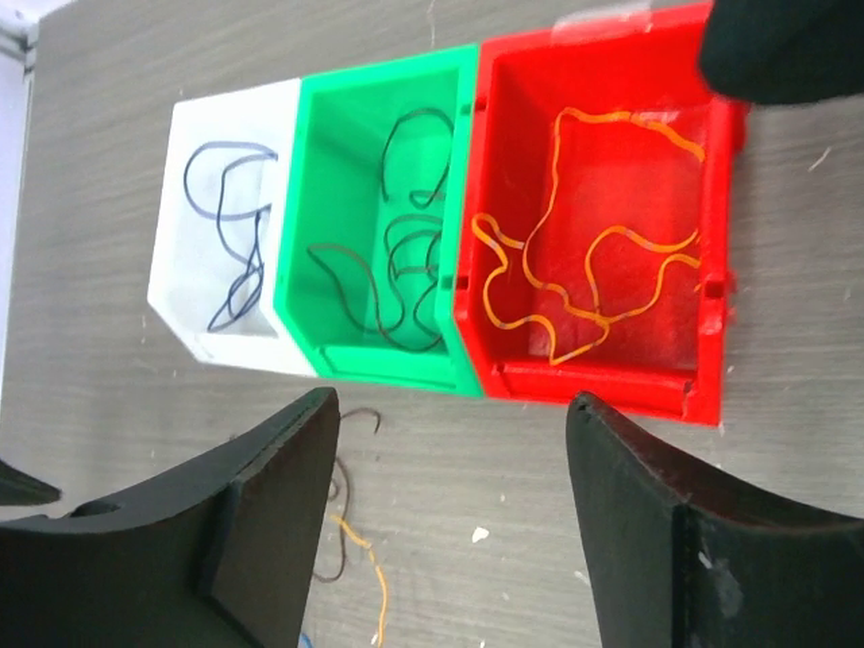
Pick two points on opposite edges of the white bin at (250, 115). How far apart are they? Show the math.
Physical size ~ 18.6 cm
Edge pixels: (219, 95), (233, 366)
Apparent size = sqrt((233 - 219)**2 + (366 - 95)**2) = 271 px
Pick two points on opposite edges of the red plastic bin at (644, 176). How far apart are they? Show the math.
Physical size ~ 11.8 cm
Edge pixels: (467, 194), (726, 216)
Apparent size = sqrt((726 - 467)**2 + (216 - 194)**2) = 260 px
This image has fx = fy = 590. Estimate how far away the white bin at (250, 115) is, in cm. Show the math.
Depth = focal length * physical size / apparent size = 590 * 18.6 / 271 = 40.5 cm
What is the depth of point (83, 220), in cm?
59.4
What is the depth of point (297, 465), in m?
0.111
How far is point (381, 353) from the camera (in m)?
0.345
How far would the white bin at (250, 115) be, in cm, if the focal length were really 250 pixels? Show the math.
Depth = focal length * physical size / apparent size = 250 * 18.6 / 271 = 17.2 cm
